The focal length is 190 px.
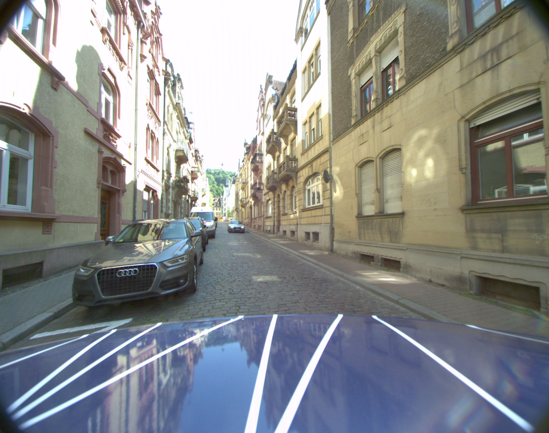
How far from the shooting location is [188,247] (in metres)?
4.47

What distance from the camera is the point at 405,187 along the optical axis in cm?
521

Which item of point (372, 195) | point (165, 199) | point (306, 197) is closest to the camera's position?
point (372, 195)

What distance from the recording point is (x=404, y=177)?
17.4 ft

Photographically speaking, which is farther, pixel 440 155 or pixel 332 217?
pixel 332 217

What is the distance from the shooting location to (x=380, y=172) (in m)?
6.04

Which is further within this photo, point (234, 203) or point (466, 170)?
point (234, 203)

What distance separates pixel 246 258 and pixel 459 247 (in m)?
6.60

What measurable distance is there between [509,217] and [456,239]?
891 millimetres

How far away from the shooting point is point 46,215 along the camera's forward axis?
4.80 metres

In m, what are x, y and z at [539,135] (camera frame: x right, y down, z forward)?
(4.33, -1.36, 3.16)

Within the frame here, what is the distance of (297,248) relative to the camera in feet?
33.1

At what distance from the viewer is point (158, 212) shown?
13.5 meters

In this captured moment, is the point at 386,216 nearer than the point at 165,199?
Yes

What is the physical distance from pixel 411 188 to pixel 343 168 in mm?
3161

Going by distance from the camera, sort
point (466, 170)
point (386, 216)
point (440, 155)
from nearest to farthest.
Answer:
point (466, 170) → point (440, 155) → point (386, 216)

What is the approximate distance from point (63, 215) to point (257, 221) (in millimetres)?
20694

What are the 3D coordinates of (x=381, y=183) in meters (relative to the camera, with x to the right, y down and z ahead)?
(3.32, -1.10, 6.04)

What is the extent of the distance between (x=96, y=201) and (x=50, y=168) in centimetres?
201

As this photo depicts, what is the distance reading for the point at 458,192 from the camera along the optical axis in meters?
4.00

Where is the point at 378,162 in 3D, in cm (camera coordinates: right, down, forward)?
(327, -179, 610)

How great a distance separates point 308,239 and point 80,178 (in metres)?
9.77

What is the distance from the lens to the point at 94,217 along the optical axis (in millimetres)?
6668
